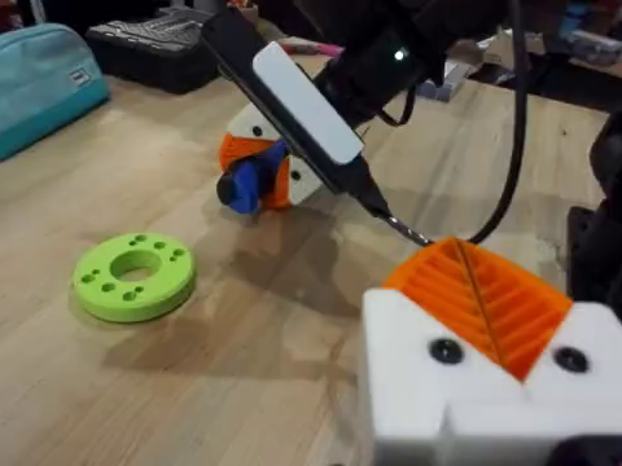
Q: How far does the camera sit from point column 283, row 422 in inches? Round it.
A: 12 inches.
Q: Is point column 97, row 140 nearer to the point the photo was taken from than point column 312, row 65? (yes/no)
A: Yes.
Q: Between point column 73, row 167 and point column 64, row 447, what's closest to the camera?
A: Point column 64, row 447.
